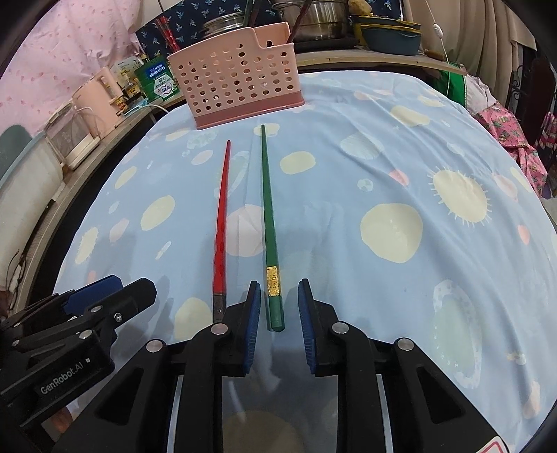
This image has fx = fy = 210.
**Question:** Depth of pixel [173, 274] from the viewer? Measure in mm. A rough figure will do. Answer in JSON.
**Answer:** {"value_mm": 152}

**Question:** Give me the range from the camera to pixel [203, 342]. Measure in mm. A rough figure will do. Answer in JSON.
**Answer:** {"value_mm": 68}

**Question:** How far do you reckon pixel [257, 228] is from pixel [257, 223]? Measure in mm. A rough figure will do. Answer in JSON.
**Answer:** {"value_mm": 5}

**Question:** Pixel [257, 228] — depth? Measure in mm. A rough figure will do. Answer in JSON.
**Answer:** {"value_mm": 160}

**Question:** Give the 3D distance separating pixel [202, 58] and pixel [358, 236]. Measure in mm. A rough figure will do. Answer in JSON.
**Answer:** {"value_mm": 309}

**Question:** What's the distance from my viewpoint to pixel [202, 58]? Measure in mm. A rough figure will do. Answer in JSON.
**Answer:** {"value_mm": 216}

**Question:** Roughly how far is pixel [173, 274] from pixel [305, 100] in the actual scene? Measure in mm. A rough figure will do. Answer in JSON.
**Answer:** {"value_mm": 308}

